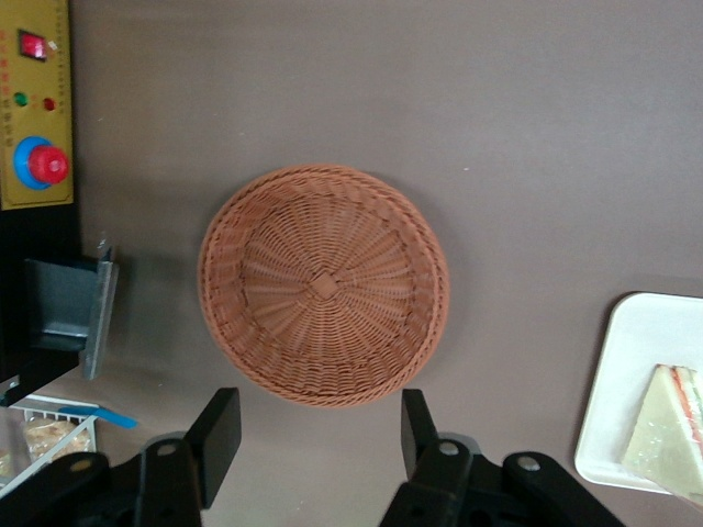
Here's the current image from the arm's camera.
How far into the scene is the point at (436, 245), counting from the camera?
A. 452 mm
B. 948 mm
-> A.
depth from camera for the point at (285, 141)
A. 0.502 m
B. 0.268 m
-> A.
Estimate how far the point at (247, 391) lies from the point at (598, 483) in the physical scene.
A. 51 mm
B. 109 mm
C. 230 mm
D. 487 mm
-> D.
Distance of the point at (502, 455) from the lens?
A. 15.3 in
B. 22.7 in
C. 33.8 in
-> B.
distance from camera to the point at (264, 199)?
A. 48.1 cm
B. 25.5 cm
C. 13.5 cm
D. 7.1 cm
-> A.
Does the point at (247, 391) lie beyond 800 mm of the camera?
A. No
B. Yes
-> A.
